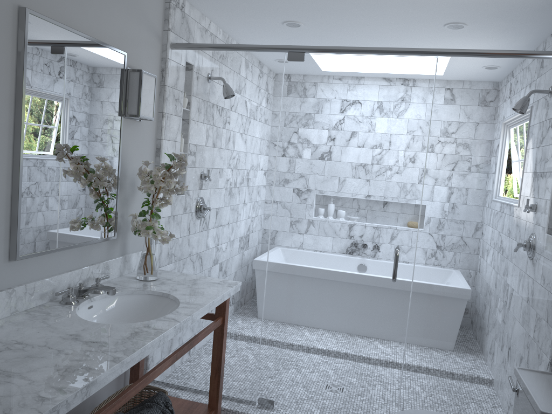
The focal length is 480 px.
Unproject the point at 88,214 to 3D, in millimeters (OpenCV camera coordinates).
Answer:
(-907, 35, 2307)

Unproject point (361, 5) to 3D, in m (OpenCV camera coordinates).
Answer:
(0.51, -1.20, 2.84)

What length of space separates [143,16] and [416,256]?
4.91 m

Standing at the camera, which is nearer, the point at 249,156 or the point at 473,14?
the point at 473,14

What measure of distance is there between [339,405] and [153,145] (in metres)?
3.01

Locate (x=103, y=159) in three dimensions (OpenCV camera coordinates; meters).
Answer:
(-0.86, -0.23, 2.38)

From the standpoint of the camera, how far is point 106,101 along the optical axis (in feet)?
7.72

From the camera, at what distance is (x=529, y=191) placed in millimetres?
5518

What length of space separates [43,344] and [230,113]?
5.45 m

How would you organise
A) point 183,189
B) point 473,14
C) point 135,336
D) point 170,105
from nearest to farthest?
1. point 135,336
2. point 183,189
3. point 473,14
4. point 170,105

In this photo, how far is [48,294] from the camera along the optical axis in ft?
6.91

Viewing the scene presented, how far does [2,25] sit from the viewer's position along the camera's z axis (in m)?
1.75

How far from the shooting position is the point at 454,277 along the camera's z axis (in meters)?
6.13

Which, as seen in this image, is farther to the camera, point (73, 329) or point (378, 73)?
point (378, 73)

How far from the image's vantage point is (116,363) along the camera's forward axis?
1.56 m

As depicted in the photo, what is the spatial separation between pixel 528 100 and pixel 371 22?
361 cm

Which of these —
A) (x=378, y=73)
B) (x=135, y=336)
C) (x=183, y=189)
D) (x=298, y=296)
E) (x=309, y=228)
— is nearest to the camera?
(x=135, y=336)

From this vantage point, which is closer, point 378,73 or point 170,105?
point 170,105

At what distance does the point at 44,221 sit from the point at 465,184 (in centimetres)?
598

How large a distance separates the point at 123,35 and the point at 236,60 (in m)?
4.91

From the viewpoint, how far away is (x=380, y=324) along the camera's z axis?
5.53 meters

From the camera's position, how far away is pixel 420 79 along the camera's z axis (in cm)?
743

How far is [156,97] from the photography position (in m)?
2.86
